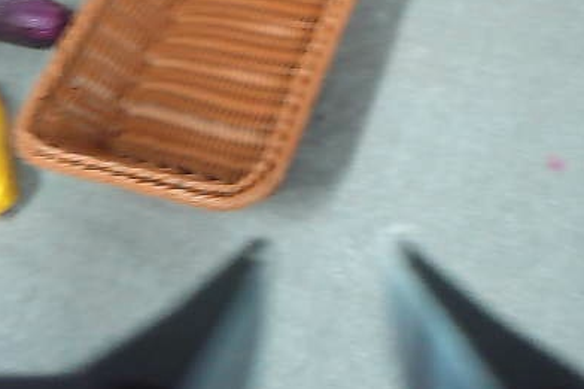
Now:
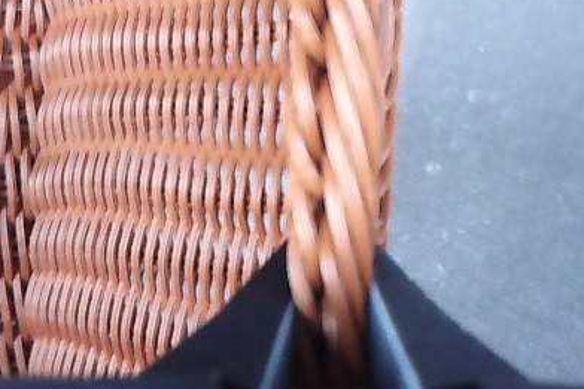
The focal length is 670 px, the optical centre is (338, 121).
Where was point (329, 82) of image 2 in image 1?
moved
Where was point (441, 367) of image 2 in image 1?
on the gripper
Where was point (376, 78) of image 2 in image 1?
moved
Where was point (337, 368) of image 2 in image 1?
moved
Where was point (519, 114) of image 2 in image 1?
out of view
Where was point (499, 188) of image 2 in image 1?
out of view
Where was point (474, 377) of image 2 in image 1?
on the gripper
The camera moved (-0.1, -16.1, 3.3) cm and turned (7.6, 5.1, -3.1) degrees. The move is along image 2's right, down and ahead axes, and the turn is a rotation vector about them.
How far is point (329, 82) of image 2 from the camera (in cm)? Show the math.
Same point in image 1: it moved, so can't triangulate
Estimated depth ≈ 9.5 cm
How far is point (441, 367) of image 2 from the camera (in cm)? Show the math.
Same point in image 1: it moves with the camera, so can't triangulate
Estimated depth ≈ 8.3 cm
